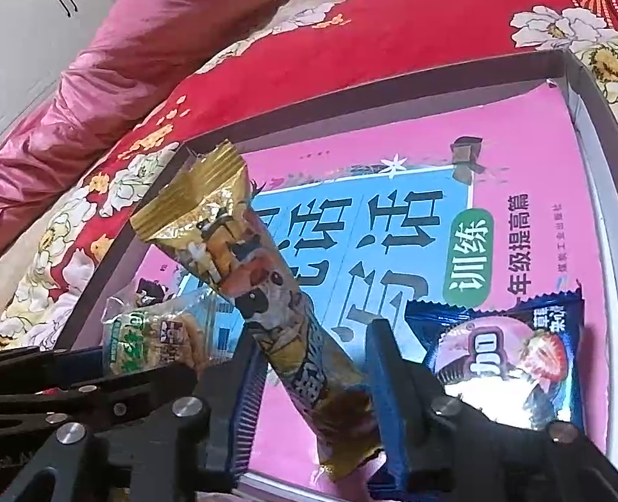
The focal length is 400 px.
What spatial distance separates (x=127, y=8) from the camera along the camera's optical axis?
63.3cm

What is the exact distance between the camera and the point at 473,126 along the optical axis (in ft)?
0.648

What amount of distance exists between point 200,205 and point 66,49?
2845mm

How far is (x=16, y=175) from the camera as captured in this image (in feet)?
2.037

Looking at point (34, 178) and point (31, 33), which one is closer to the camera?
point (34, 178)

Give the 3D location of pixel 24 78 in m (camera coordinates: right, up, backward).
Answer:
(-1.802, 1.044, -1.810)

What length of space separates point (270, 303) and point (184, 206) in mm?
35

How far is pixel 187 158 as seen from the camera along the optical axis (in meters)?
0.321

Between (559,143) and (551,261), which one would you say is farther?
(559,143)

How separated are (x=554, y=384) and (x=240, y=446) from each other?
79 mm

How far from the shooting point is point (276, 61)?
43.9 cm

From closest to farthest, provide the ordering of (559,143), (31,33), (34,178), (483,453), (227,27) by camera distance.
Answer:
(483,453) < (559,143) < (34,178) < (227,27) < (31,33)

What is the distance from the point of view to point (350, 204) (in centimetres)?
20.9

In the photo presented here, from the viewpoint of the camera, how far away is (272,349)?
4.38 inches

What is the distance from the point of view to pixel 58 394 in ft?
0.353

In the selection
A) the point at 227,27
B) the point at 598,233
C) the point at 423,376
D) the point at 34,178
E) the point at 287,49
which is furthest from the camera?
the point at 227,27

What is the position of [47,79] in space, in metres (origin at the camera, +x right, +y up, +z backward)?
(-1.703, 1.071, -1.948)

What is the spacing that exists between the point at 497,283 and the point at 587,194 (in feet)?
0.190

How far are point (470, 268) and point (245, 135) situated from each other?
0.208 metres

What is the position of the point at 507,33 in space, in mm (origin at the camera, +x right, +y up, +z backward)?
(164, 178, -259)

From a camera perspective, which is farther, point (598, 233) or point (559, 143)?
point (559, 143)

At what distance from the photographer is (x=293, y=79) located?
38.1cm

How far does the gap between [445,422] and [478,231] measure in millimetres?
108
